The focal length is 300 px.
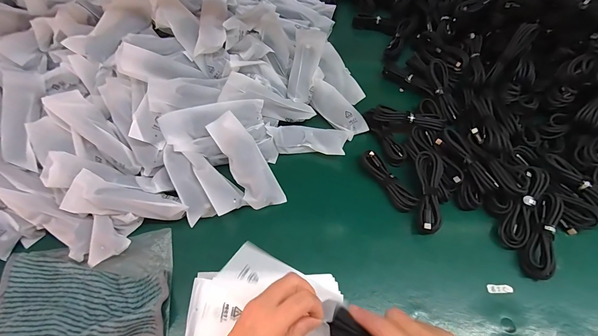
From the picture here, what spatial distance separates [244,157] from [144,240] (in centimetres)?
18.1

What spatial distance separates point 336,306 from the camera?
313mm

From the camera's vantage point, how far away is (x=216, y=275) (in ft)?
1.238

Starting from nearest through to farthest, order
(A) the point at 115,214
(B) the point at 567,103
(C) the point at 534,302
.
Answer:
(C) the point at 534,302 < (A) the point at 115,214 < (B) the point at 567,103

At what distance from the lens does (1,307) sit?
0.366 meters

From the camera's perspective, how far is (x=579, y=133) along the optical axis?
0.432 metres

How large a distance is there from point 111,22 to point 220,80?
0.611ft

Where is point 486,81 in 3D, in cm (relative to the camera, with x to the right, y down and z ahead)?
(31.8, -14.7, 50.1)

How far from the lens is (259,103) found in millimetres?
470

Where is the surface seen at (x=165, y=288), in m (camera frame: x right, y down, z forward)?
(-0.169, 0.152, 0.372)

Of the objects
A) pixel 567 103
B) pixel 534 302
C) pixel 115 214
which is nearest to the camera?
pixel 534 302

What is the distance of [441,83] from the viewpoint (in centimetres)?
50.2

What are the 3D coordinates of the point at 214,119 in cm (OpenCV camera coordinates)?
(-12.8, -7.3, 44.9)

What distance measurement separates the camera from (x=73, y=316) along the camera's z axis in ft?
1.199

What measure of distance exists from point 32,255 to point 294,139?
394mm

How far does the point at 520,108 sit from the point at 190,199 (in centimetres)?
52.0

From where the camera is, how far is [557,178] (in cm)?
41.2

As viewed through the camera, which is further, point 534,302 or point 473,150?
point 473,150

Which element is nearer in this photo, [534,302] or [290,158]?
[534,302]

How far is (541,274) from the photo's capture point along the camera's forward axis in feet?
1.162

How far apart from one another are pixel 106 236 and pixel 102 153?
0.129 meters

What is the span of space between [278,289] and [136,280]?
0.673ft
